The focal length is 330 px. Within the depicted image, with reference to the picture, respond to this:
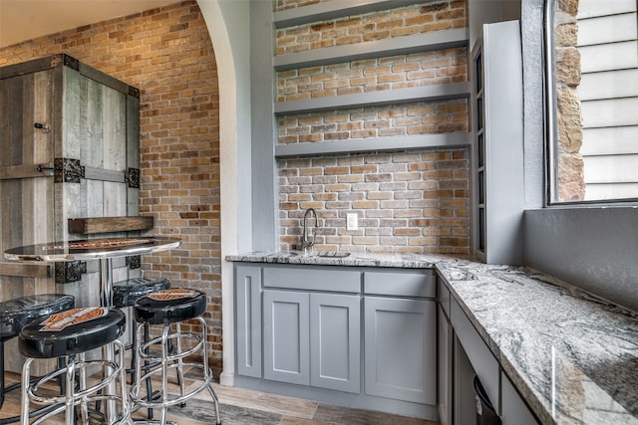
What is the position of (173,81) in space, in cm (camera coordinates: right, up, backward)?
(-133, 120, -297)

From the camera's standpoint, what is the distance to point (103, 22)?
3.20 meters

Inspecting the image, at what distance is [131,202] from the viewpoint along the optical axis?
3.02 metres

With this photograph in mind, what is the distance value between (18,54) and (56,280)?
279 cm

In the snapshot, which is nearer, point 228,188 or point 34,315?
point 34,315

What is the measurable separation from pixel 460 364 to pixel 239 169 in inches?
75.4

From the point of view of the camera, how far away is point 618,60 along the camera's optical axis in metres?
1.26

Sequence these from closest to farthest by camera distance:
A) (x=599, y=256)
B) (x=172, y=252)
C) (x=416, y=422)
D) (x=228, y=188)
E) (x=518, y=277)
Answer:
(x=599, y=256) < (x=518, y=277) < (x=416, y=422) < (x=228, y=188) < (x=172, y=252)

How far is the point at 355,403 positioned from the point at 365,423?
15 cm

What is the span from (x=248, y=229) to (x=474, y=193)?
170 centimetres

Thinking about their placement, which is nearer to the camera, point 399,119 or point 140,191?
point 399,119

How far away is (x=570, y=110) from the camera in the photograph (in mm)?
1653

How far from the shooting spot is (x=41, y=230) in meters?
2.51

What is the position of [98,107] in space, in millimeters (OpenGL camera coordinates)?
(-1849, 876, -2723)

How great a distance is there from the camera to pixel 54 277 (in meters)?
2.46

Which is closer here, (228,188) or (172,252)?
(228,188)

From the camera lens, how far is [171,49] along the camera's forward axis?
117 inches

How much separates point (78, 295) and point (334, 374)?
6.77 feet

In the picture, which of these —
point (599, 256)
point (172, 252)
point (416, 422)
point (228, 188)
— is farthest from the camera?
point (172, 252)

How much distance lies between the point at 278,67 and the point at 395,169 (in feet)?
4.20

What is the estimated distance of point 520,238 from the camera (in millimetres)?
1909

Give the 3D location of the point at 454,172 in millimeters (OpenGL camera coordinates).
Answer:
(995, 294, -2396)

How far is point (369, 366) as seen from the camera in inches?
81.6
